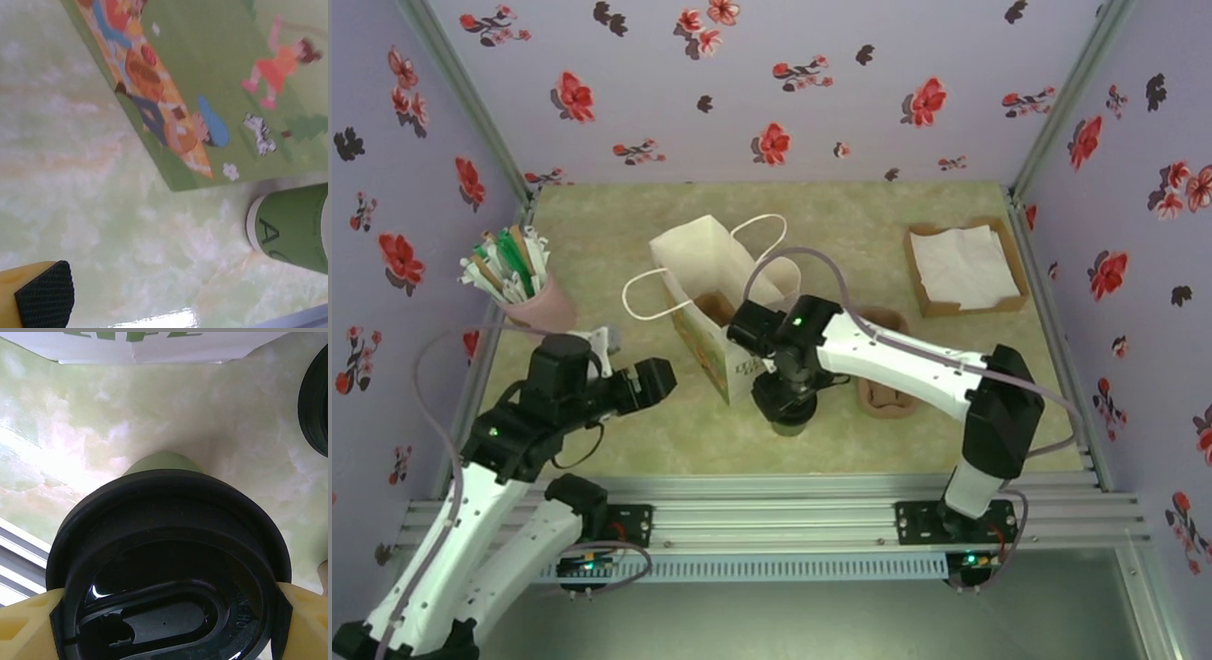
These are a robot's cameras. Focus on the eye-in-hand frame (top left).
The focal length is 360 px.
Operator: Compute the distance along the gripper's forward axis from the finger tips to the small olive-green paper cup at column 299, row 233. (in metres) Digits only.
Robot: 0.143
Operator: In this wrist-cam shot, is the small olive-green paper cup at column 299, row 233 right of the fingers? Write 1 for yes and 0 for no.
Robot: 1
